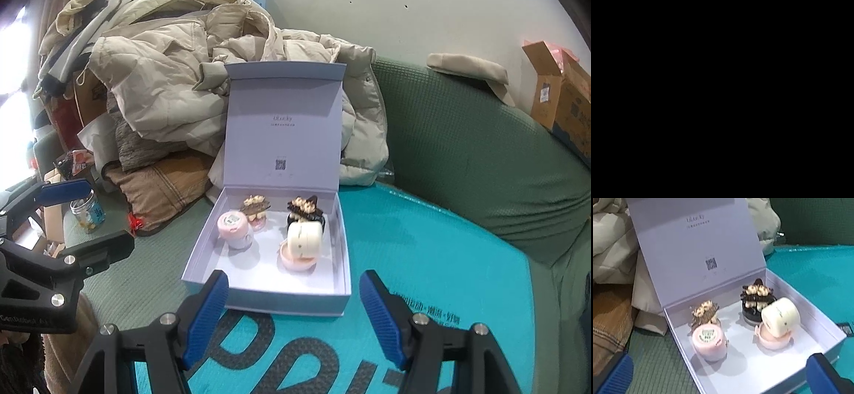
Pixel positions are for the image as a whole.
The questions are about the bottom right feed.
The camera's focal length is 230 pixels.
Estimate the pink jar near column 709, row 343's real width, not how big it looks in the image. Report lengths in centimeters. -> Around 4.8 centimeters.
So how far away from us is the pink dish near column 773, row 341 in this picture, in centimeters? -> Around 35.4 centimeters.
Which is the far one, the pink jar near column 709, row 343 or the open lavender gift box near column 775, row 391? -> The pink jar.
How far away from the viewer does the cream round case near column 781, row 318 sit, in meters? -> Around 0.333 meters.
